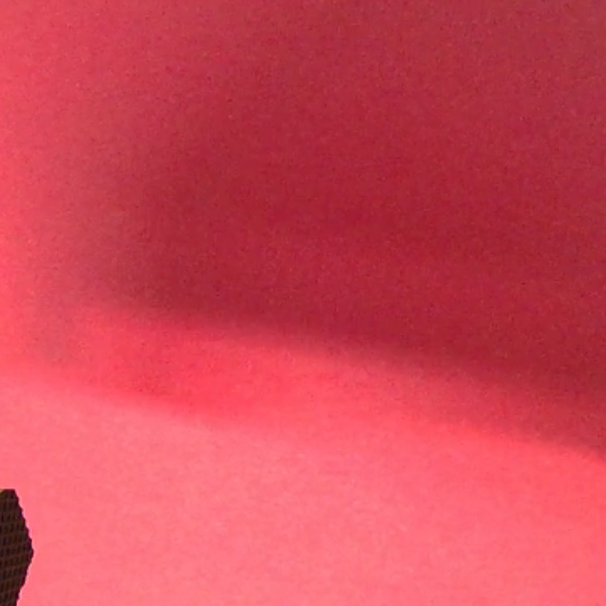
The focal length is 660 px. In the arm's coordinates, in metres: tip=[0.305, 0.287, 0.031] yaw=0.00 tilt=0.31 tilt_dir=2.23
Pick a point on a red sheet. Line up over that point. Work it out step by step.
Red sheet: pixel (322, 265)
Going straight down, the gripper lands at: (347, 448)
Offset right in the image ≈ -0.004 m
Offset up in the image ≈ 0.033 m
Image right, in the arm's axes = (cos(yaw), sin(yaw)) = (cos(0.00), sin(0.00)) = (1.000, 0.000)
Image up, in the arm's axes = (-sin(yaw), cos(yaw)) = (0.000, 1.000)
Move = offset right × image right + offset up × image up = -0.004 × (1.000, 0.000) + 0.033 × (0.000, 1.000) = (-0.004, 0.033) m
New position = tip + move = (0.305, 0.287) + (-0.004, 0.033) = (0.301, 0.320) m
Length of the move = √((-0.004)² + 0.033²) = 0.033 m
Lined up to begin with (within 0.02 m)? 0.033 ≥ 0.02, so no
